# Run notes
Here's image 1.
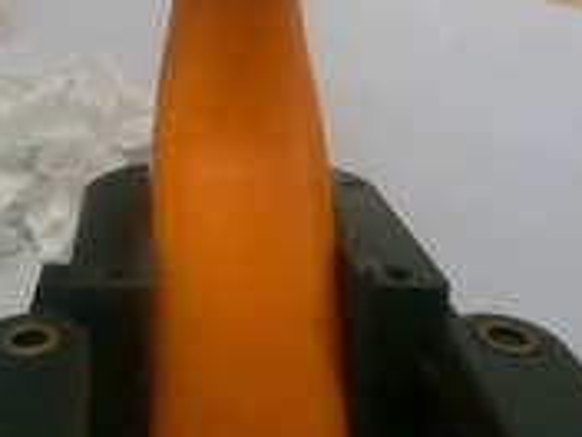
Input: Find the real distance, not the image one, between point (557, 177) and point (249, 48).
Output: ~9.3 inches
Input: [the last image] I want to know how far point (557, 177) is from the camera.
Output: ~11.8 inches
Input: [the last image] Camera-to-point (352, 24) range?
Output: ~15.5 inches
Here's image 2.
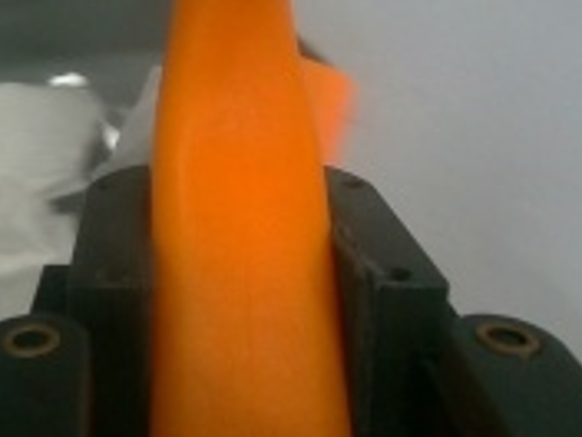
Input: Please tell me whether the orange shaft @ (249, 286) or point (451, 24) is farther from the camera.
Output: point (451, 24)
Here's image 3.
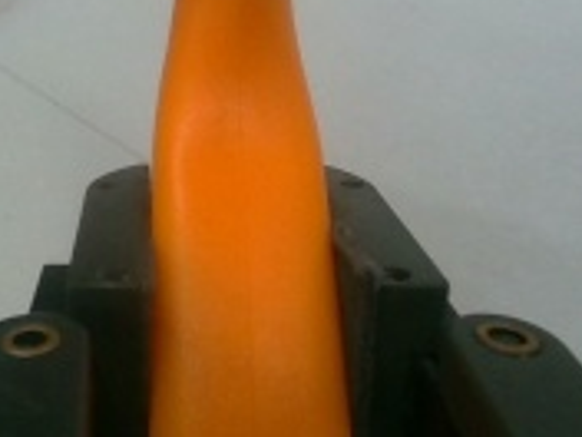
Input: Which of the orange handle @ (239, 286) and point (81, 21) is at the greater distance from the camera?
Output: point (81, 21)
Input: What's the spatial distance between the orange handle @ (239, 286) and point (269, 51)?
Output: ~1.4 inches
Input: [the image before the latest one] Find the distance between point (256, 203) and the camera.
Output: ~3.5 inches
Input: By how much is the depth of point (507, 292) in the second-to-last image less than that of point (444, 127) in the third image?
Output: 1.3 inches
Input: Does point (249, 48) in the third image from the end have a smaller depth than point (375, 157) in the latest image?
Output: yes
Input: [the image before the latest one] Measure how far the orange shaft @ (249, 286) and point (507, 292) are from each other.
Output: ~4.0 inches
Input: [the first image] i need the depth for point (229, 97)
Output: ~3.5 inches
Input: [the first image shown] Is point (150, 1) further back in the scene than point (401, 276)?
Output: yes
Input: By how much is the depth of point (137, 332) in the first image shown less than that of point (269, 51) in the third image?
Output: 0.9 inches
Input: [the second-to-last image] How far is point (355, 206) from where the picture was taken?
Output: ~3.8 inches
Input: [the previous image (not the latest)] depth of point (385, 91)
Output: ~7.5 inches
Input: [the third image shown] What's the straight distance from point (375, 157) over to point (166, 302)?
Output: ~5.1 inches
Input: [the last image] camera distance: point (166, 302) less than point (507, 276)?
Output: yes
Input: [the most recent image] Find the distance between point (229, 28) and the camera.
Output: ~3.8 inches
